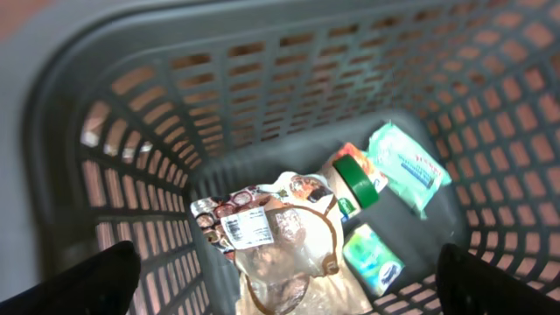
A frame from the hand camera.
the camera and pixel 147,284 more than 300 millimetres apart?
no
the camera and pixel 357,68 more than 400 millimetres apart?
no
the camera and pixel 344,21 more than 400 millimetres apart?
no
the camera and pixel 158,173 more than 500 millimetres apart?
no
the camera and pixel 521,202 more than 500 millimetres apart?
no
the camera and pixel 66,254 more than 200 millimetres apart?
no
